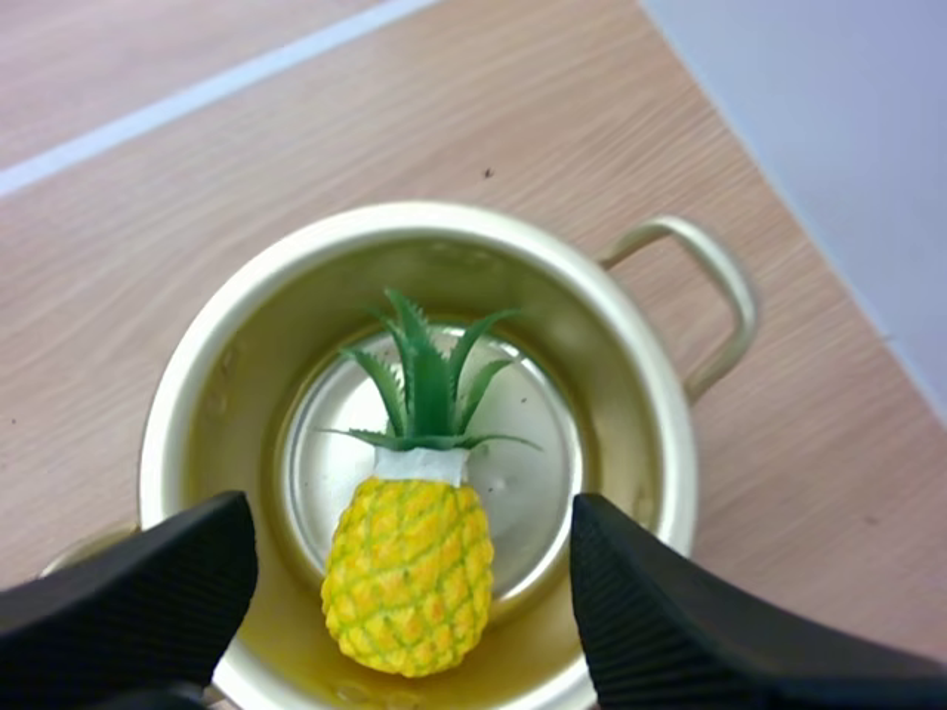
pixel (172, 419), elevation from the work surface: 7cm
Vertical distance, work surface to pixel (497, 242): 7cm
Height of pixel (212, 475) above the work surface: 5cm
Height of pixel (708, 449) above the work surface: 0cm
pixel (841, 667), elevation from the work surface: 18cm
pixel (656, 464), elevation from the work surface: 7cm
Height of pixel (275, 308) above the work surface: 6cm
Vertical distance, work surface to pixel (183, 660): 14cm
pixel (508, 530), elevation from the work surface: 0cm
